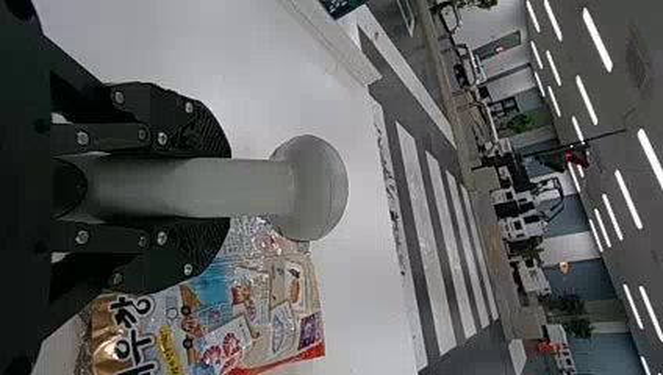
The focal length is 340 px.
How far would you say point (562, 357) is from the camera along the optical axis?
11.339 metres

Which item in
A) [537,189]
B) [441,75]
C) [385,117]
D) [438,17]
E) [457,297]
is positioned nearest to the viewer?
[385,117]

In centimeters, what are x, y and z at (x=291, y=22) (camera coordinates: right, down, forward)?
(-7.3, -26.3, 54.3)

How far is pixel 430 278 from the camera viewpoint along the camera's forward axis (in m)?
3.130

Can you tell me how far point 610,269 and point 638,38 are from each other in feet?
32.147

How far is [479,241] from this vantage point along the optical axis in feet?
19.388

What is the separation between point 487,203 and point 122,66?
25.622ft

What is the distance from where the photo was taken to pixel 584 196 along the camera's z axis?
11.578 m

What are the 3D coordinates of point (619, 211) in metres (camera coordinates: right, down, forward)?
(6.608, 0.601, 7.856)

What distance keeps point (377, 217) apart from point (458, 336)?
11.057 ft

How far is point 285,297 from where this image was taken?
272 mm

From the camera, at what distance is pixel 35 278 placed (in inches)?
4.81

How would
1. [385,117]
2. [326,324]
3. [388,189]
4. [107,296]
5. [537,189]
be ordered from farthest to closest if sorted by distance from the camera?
[537,189] > [385,117] > [388,189] > [326,324] > [107,296]

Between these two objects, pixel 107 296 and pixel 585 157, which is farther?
pixel 585 157

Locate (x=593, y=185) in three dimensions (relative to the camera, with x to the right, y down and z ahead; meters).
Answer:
(7.308, -0.025, 9.592)

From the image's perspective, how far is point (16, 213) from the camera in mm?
120

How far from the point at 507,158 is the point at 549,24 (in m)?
3.780

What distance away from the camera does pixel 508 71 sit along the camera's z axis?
45.245 feet

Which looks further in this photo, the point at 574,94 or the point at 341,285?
the point at 574,94

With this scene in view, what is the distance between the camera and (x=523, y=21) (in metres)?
11.758

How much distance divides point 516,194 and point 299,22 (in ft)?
31.918

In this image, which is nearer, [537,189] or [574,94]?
[574,94]

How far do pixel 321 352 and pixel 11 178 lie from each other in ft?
0.920
